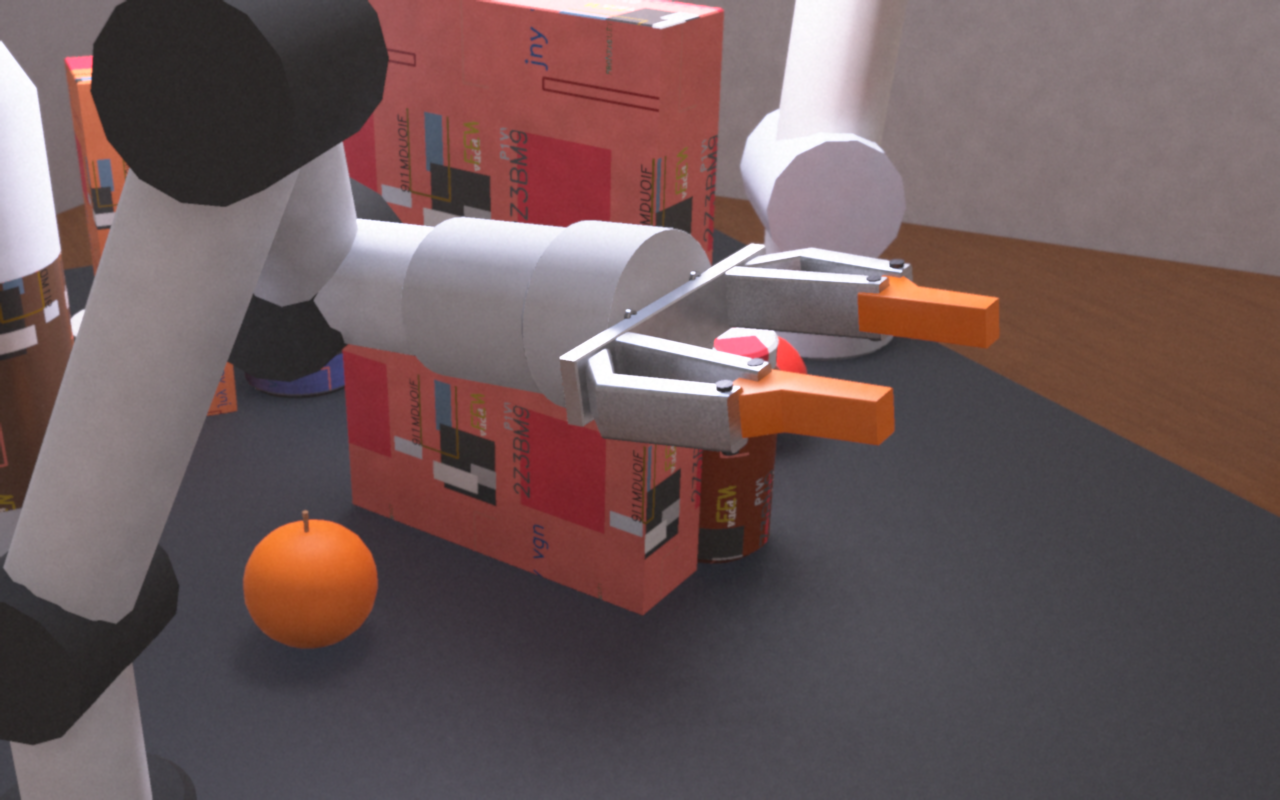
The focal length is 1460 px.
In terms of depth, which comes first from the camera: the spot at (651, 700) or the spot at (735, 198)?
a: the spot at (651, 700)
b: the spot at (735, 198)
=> a
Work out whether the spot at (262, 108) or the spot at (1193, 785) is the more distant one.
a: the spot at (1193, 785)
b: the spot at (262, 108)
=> a
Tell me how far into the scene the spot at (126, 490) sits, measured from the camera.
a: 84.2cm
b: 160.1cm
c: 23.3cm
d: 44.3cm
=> d
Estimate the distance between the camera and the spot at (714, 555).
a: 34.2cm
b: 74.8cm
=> b
